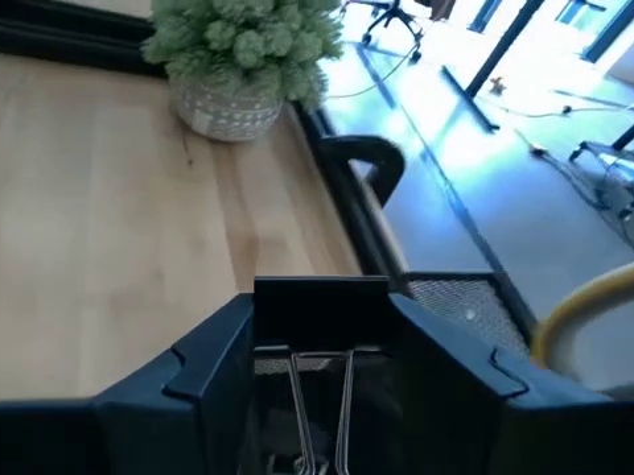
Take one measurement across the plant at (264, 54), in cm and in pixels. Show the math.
Actual size ≈ 14.2 cm
Edge pixels: (144, 54), (341, 54)
Size in the image = 341 − 144 = 197 px
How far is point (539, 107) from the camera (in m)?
3.215
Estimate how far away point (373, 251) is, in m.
0.315
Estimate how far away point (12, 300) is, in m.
0.221
